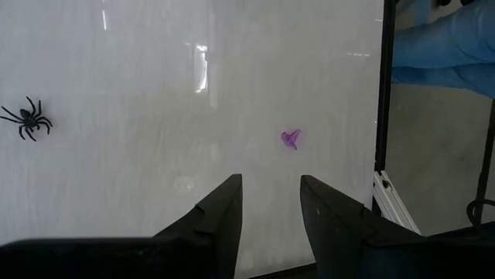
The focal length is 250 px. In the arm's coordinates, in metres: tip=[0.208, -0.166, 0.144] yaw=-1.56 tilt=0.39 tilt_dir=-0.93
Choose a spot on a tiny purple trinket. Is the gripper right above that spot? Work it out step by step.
Tiny purple trinket: at (289, 138)
Where the gripper would land: (213, 143)
Error right in the image ≈ 0.082 m
Error up in the image ≈ 0.003 m
Image right, in the arm's axes = (cos(yaw), sin(yaw)) = (cos(-1.56), sin(-1.56)) = (0.011, -1.000)
Image up, in the arm's axes = (-sin(yaw), cos(yaw)) = (1.000, 0.011)
Move = error right · image right + error up · image up = 0.082 · (0.011, -1.000) + 0.003 · (1.000, 0.011) = (0.004, -0.082) m
Target = tip + move = (0.208, -0.166) + (0.004, -0.082) = (0.212, -0.248) m
Distance to move = √(0.004² + (-0.082)²) = 0.082 m
Lined up (within 0.02 m)? 0.082 ≥ 0.02, so no
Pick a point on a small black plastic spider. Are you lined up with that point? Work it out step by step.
Small black plastic spider: at (32, 118)
Where the gripper would land: (213, 143)
Error right in the image ≈ -0.149 m
Error up in the image ≈ 0.027 m
Image right, in the arm's axes = (cos(yaw), sin(yaw)) = (cos(-1.56), sin(-1.56)) = (0.011, -1.000)
Image up, in the arm's axes = (-sin(yaw), cos(yaw)) = (1.000, 0.011)
Move = error right · image right + error up · image up = -0.149 · (0.011, -1.000) + 0.027 · (1.000, 0.011) = (0.025, 0.149) m
Target = tip + move = (0.208, -0.166) + (0.025, 0.149) = (0.233, -0.017) m
Distance to move = √(0.025² + 0.149²) = 0.151 m
Lined up (within 0.02 m)? 0.151 ≥ 0.02, so no
